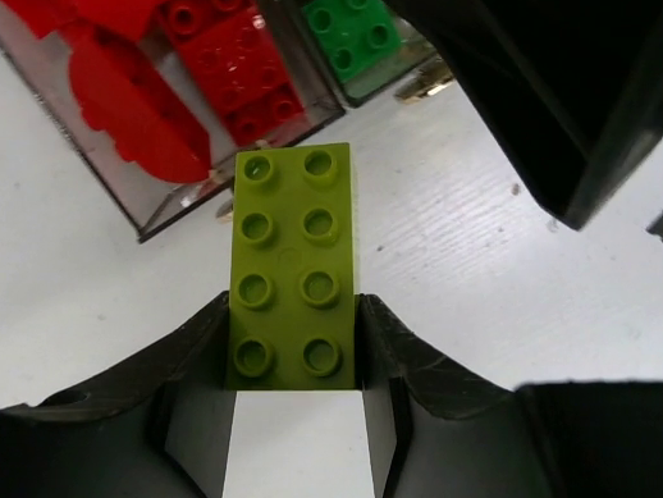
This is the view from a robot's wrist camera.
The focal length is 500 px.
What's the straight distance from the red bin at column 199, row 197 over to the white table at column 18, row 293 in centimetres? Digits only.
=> 12.1
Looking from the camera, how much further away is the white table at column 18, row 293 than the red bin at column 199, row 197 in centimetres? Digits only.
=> 5.7
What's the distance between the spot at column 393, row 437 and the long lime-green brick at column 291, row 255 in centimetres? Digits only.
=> 5.9
